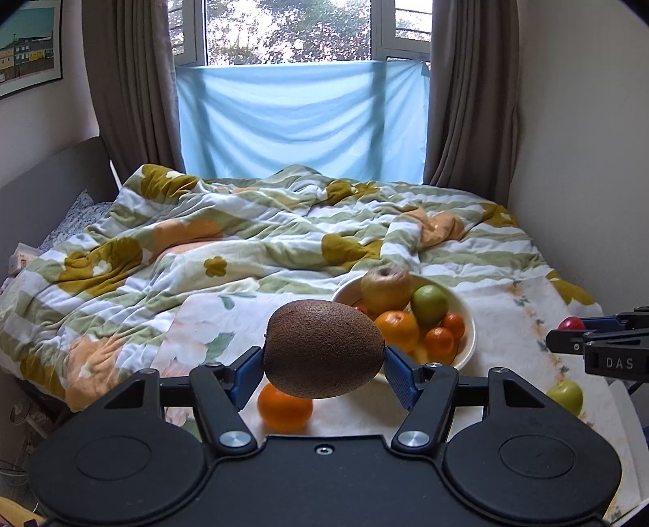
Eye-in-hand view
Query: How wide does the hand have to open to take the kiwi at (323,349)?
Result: 2.1 in
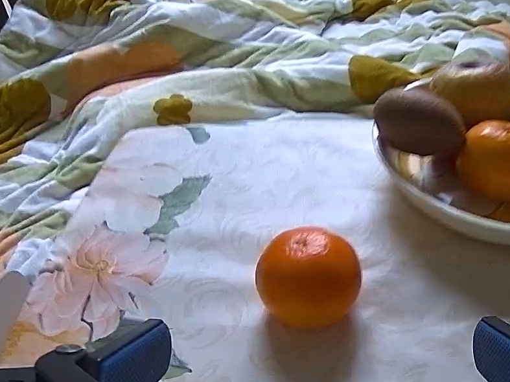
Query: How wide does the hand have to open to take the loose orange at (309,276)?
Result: 2.2 in
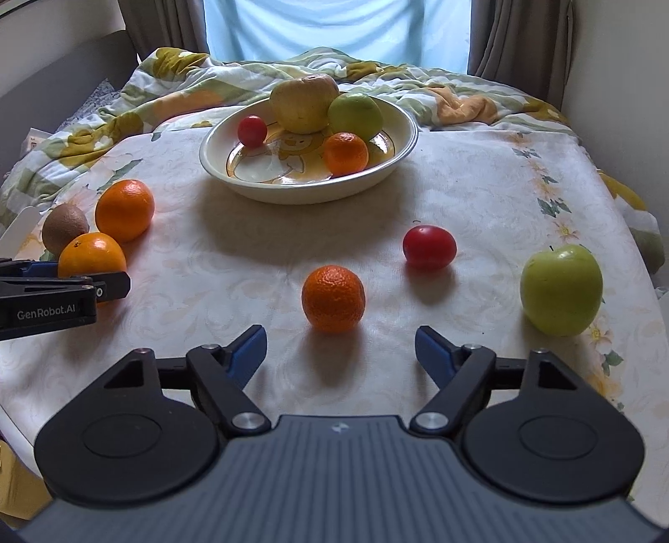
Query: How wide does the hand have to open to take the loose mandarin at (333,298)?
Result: 1.3 in
